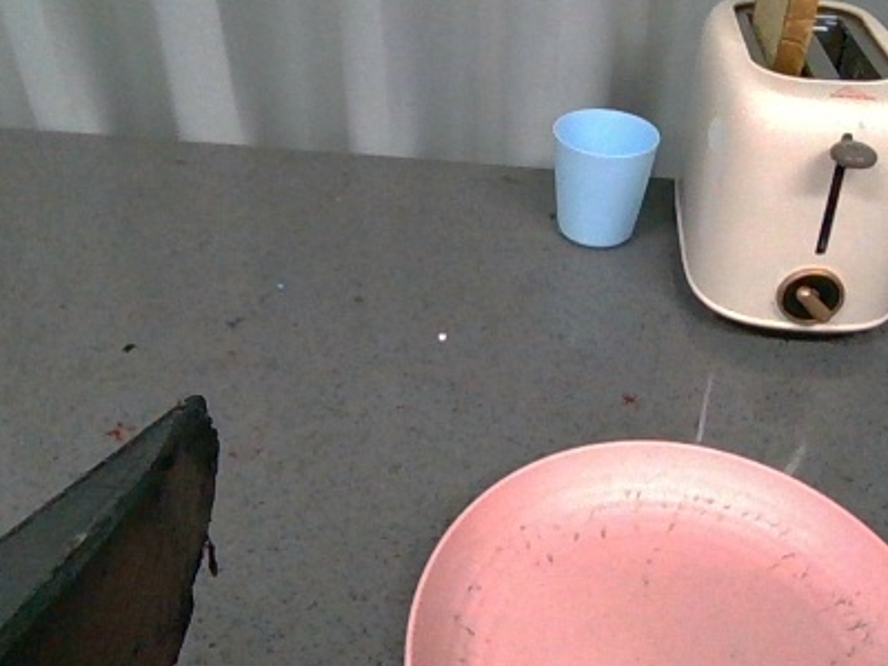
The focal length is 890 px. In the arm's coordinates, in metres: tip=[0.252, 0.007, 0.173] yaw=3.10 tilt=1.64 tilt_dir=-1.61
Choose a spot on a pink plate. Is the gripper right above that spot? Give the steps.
Pink plate: at (700, 618)
Going straight down, the gripper lands: below the picture
Error right in the picture ≈ 0.089 m
Error up in the picture ≈ 0.202 m
Picture right, in the arm's axes = (cos(yaw), sin(yaw)) = (cos(3.10), sin(3.10)) = (-0.999, 0.042)
Picture up, in the arm's axes = (-sin(yaw), cos(yaw)) = (-0.042, -0.999)
Move = error right × picture right + error up × picture up = 0.089 × (-0.999, 0.042) + 0.202 × (-0.042, -0.999) = (-0.097, -0.198) m
New position = tip + move = (0.252, 0.007) + (-0.097, -0.198) = (0.155, -0.191) m
Distance to move = √((-0.097)² + (-0.198)²) = 0.220 m
Lined up (within 0.02 m)? 0.220 ≥ 0.02, so no
